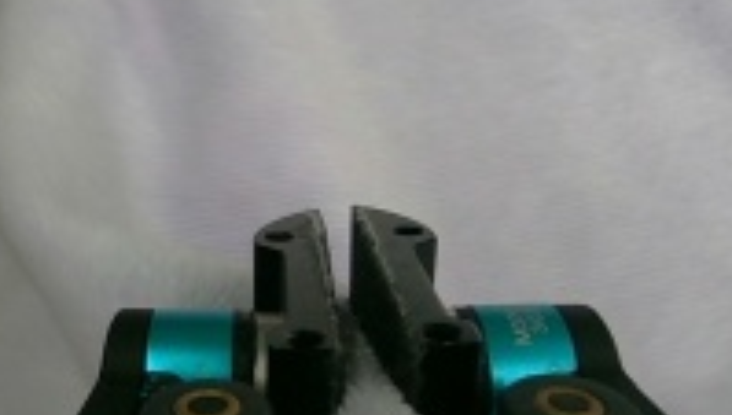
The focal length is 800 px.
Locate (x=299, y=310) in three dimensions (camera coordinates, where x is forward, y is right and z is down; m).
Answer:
(0.090, -0.008, 0.012)

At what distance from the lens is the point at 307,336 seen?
0.09 m

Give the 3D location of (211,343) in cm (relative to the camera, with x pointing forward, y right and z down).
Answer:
(8.6, -1.7, 1.5)

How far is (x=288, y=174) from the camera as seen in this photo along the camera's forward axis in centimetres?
17.3

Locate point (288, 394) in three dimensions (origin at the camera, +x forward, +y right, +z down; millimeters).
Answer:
(83, -8, 20)

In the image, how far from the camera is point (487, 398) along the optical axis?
85mm

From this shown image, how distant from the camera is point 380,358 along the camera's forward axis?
96 mm

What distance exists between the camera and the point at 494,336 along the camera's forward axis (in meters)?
0.09

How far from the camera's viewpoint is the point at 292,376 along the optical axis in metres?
0.08

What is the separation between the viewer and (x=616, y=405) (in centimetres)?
7.4

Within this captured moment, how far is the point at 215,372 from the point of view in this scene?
8.4 cm

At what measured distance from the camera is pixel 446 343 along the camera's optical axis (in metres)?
0.08
